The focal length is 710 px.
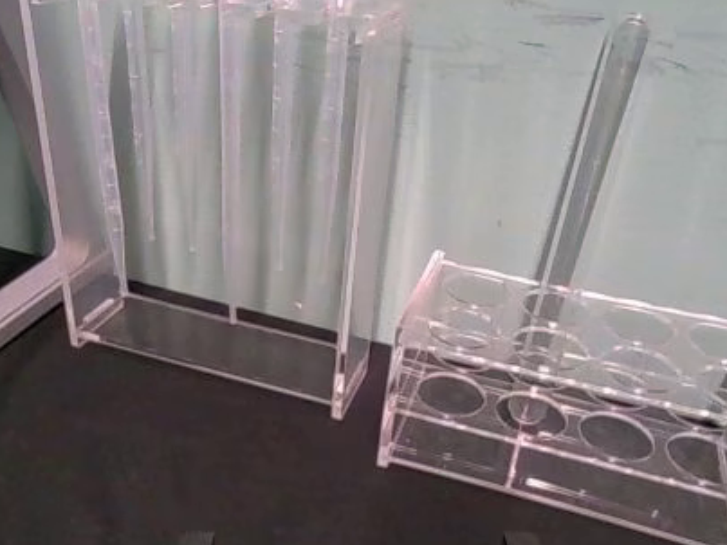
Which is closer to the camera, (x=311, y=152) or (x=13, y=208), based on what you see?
(x=311, y=152)

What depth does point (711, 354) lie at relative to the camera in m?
0.330

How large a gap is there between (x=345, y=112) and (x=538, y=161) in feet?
0.303

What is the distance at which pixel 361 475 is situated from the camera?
30.2 centimetres

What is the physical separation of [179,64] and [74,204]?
0.282ft

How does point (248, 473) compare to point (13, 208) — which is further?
point (13, 208)

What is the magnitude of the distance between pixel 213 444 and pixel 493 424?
0.128m

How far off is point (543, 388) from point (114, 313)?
0.763ft

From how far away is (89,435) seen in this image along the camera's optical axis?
307 millimetres

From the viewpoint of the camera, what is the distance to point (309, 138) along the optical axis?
1.160 feet

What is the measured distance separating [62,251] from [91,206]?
0.028 m

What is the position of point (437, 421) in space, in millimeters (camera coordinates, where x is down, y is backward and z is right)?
(68, -320, 33)

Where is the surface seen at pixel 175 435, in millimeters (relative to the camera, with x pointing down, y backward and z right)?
(74, -313, -85)

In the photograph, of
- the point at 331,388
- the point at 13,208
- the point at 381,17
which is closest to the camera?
the point at 381,17

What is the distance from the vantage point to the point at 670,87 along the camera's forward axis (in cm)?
30.0

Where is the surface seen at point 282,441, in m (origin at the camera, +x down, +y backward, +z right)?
(0.077, -0.317, -0.037)

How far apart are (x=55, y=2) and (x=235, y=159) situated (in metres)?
0.109

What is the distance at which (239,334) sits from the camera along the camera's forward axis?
0.384 m

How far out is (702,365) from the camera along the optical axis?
13.09 inches

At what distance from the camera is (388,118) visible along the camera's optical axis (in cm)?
32.6

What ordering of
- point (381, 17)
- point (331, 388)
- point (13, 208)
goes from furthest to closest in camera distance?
point (13, 208)
point (331, 388)
point (381, 17)

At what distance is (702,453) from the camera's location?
0.316 meters

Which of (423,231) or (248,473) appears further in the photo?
(423,231)
